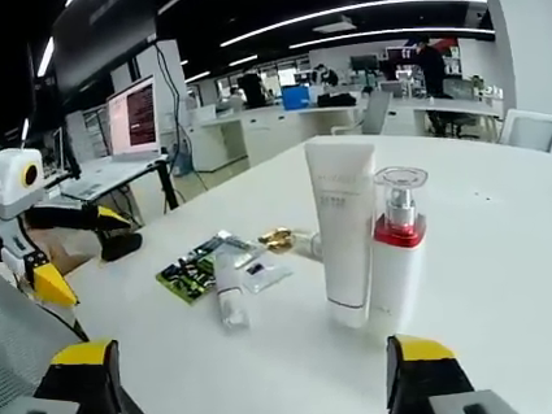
Q: Is the spot at pixel (350, 400) more distant from the camera than 8.4 centimetres?
A: yes
Q: depth check: the spot at pixel (125, 322) vs the spot at pixel (65, 305), which is farther
Reply in plain English.
A: Farther: the spot at pixel (125, 322)
Q: Which is closer: the spot at pixel (427, 26), the spot at pixel (39, 194)? Reply in plain English.
A: I'd say the spot at pixel (39, 194).
Q: Could you check which is nearer to the camera, the spot at pixel (143, 94) or the spot at pixel (238, 17)? Reply in plain English.
A: The spot at pixel (143, 94) is closer.
